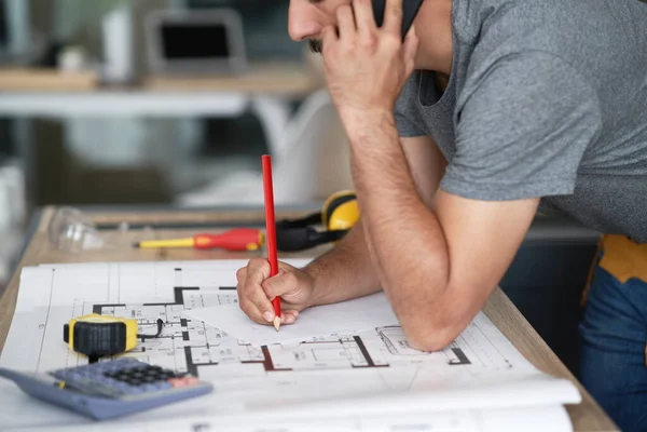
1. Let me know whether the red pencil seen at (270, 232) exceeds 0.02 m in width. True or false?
false
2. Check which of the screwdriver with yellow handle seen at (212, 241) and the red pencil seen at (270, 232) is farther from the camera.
The farther one is the screwdriver with yellow handle.
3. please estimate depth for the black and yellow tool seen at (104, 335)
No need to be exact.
The black and yellow tool seen at (104, 335) sits about 1.3 m away.
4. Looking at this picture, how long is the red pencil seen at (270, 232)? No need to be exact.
Around 0.2 m long.
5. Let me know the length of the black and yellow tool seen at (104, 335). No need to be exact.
Approximately 0.1 m.
